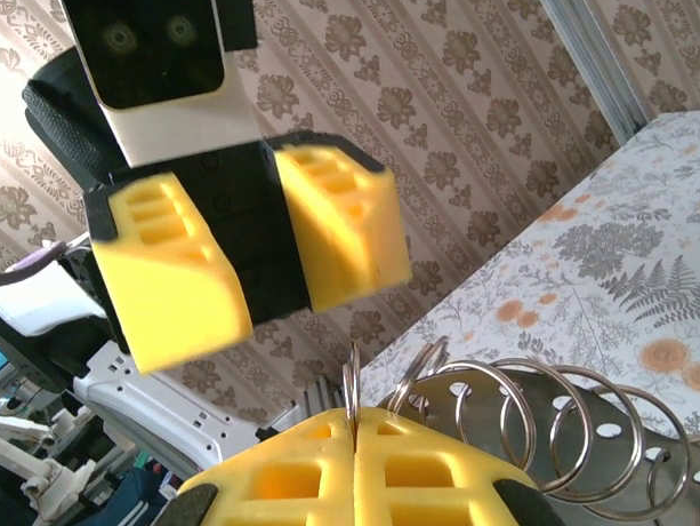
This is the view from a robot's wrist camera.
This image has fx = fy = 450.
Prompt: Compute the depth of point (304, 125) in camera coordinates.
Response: Around 72.3 cm

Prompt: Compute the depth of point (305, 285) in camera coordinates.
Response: Around 16.2 cm

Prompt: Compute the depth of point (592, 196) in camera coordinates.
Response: Around 69.7 cm

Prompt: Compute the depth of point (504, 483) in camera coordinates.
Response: Around 6.2 cm

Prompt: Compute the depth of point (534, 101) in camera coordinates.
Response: Around 78.0 cm

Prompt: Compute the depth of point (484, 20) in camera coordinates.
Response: Around 73.0 cm

